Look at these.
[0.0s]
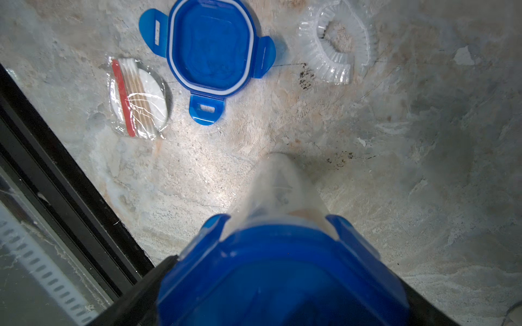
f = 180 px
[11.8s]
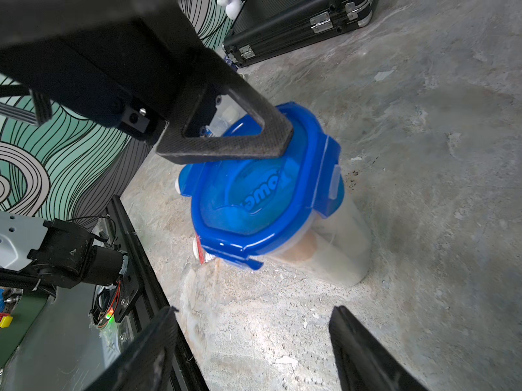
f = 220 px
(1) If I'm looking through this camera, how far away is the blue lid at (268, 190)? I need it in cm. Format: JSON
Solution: {"value_cm": 10.9}
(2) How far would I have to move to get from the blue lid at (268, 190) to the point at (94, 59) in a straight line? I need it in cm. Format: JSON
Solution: {"value_cm": 9.6}
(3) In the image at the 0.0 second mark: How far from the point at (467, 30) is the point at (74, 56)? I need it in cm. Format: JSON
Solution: {"value_cm": 37.8}
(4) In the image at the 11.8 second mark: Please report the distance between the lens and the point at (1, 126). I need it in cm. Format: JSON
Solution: {"value_cm": 46.3}
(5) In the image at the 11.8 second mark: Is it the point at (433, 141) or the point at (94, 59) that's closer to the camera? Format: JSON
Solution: {"value": "point at (94, 59)"}
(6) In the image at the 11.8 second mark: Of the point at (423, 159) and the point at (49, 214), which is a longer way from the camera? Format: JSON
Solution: {"value": "point at (49, 214)"}
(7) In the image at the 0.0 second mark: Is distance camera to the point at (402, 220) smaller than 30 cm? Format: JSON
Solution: {"value": true}
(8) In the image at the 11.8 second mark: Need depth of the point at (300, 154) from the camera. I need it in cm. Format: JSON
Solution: {"value_cm": 10.6}
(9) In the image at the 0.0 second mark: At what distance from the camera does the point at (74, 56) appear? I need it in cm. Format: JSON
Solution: {"value_cm": 18.4}
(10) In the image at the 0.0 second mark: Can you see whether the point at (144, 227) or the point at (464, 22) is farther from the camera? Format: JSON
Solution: {"value": "point at (144, 227)"}
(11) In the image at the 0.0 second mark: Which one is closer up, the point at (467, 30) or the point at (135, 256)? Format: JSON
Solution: {"value": "point at (467, 30)"}
